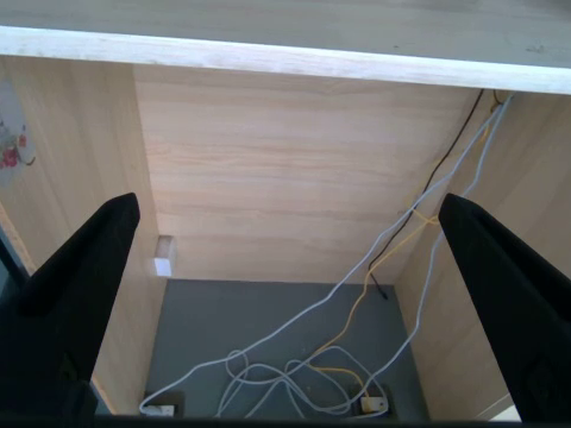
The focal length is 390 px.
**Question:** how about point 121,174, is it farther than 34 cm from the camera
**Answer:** Yes.

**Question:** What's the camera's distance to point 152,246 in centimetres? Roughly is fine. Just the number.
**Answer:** 100

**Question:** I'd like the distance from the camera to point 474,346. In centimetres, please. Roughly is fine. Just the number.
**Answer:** 91

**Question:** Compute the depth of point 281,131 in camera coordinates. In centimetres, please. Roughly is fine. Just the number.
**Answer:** 89

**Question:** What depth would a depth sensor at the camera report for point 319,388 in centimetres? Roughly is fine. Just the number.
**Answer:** 108

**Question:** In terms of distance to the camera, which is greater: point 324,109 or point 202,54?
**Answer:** point 324,109

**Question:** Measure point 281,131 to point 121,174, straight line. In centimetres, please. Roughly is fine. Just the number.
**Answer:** 35

